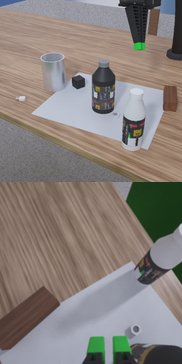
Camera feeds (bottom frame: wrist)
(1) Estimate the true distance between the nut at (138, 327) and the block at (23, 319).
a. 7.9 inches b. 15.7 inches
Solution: a. 7.9 inches
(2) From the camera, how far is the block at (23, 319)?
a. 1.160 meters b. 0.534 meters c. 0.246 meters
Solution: c. 0.246 meters
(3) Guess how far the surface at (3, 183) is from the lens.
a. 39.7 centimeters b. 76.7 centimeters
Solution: a. 39.7 centimeters
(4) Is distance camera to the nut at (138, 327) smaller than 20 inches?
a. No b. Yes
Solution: b. Yes
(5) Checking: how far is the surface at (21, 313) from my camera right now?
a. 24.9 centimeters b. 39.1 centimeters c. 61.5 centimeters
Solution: a. 24.9 centimeters
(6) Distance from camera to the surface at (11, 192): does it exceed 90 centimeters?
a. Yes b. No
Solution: b. No
